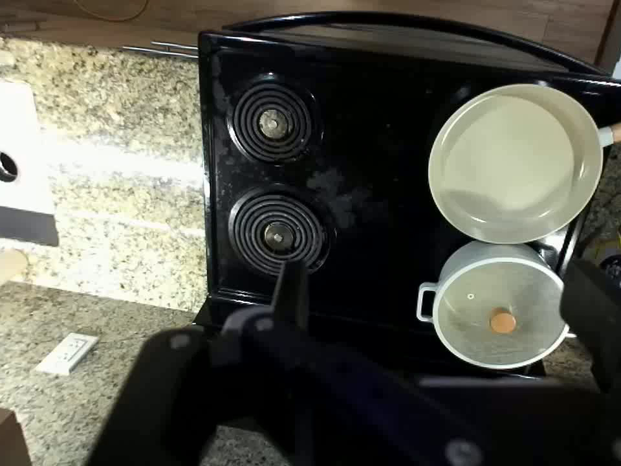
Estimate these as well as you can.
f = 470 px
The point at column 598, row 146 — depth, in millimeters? ~747 millimeters
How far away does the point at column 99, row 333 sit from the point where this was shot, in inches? ~43.4 inches
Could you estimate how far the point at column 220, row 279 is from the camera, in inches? ~42.5 inches
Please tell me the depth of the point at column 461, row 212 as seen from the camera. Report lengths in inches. ~34.0 inches
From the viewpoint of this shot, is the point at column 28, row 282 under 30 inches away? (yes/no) No
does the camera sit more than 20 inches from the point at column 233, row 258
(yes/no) Yes
